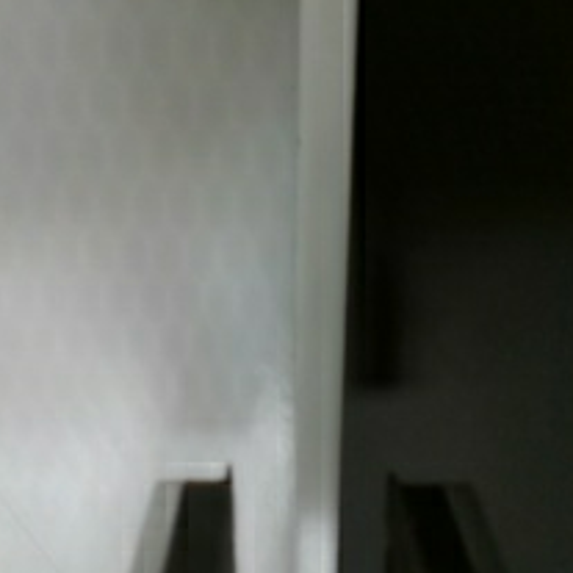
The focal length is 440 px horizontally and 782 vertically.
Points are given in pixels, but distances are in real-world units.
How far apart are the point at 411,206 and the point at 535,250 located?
1.09 inches

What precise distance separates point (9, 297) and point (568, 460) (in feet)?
0.43

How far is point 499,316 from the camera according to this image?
9.8 centimetres

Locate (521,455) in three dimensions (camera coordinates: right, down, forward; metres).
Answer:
(0.056, 0.023, 0.105)

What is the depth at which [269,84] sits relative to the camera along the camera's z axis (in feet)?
0.28

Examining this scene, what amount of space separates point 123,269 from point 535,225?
0.09 metres

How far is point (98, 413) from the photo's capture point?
10.3 cm

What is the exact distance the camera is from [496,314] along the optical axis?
0.10 m

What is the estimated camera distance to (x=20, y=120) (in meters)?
0.09

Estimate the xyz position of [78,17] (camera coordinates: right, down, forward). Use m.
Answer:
(-0.040, -0.029, 0.085)

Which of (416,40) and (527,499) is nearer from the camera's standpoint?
(416,40)

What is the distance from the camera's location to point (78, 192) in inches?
3.61

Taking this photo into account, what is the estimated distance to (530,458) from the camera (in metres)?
0.10

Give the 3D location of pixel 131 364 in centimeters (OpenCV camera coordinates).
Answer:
(-3.5, 1.0, 10.0)

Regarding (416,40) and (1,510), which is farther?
(1,510)

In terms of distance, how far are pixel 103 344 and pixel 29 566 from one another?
43 mm

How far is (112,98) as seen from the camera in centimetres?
8.8

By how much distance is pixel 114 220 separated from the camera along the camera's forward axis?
9.3 cm

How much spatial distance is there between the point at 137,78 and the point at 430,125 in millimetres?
59

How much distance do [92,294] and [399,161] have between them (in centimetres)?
6.8
